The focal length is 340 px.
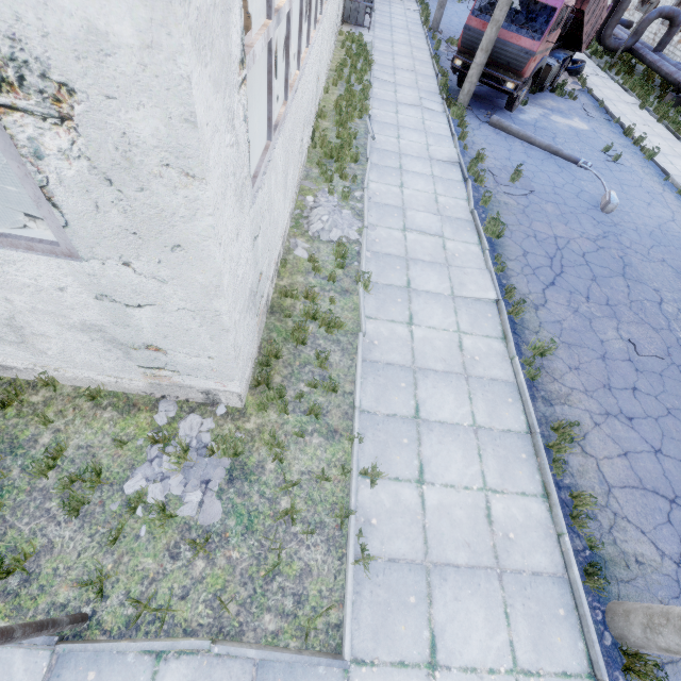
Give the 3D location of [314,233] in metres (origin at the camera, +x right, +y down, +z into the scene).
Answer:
(-0.60, -2.46, 7.84)

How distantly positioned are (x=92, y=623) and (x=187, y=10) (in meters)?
5.38

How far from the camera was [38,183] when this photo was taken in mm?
2371

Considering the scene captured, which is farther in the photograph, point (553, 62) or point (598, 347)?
point (553, 62)

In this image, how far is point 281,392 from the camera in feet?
17.2

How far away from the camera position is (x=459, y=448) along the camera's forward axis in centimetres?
546

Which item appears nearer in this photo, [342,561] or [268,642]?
[268,642]

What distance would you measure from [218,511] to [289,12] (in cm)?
651

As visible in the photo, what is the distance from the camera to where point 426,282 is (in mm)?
7582

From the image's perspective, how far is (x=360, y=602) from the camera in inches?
162

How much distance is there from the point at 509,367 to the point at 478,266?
2825mm

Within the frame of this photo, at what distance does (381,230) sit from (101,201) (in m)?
6.76

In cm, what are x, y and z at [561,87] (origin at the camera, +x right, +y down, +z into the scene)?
(1104, -1264, 1703)

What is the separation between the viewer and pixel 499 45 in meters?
12.3

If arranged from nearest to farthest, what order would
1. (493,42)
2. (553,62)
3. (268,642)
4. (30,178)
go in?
(30,178)
(268,642)
(493,42)
(553,62)

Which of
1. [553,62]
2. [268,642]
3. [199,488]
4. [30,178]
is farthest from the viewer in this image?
[553,62]

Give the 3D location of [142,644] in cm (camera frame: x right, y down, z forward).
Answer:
(-204, 312, 350)

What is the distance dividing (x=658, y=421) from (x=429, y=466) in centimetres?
481

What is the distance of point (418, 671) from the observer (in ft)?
12.6

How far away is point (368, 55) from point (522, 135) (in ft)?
24.6

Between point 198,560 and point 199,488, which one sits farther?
point 199,488

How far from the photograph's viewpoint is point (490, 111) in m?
14.3

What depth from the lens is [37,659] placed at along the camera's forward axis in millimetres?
3379
